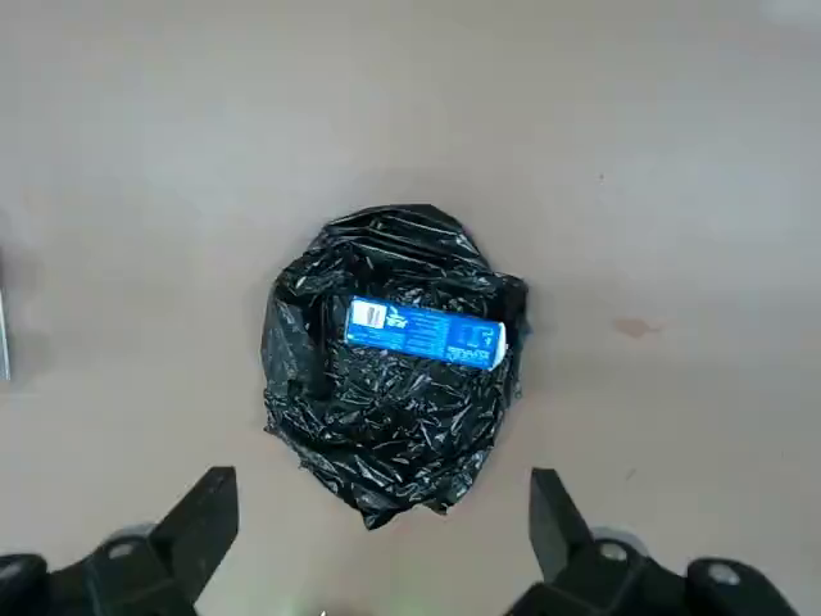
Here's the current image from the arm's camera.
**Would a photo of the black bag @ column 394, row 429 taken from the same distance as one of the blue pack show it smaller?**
no

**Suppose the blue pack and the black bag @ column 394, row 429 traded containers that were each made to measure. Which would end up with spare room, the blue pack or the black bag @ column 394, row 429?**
the blue pack

